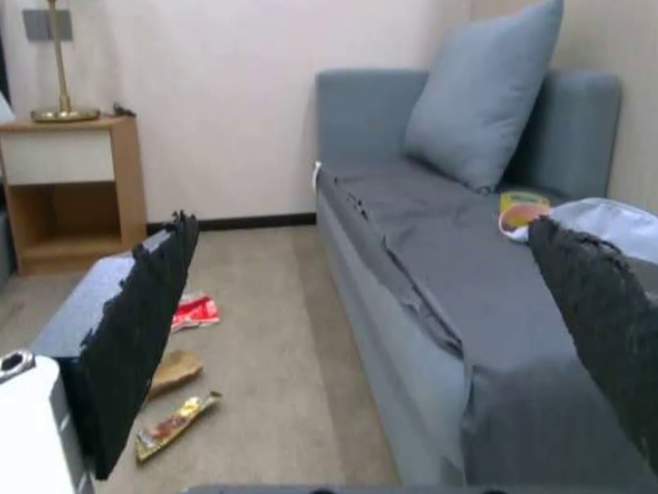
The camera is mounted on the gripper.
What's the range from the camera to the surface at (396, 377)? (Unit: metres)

The depth is 0.773 m.

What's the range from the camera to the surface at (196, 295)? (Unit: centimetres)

127.6 cm, roughly.

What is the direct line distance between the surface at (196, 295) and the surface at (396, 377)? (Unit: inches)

About 29.8 in, straight-line.

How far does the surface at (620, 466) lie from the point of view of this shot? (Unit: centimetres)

That's 56.8 cm.

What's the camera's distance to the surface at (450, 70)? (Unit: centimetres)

148.9 cm, roughly.

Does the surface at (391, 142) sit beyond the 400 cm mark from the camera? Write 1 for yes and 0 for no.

0

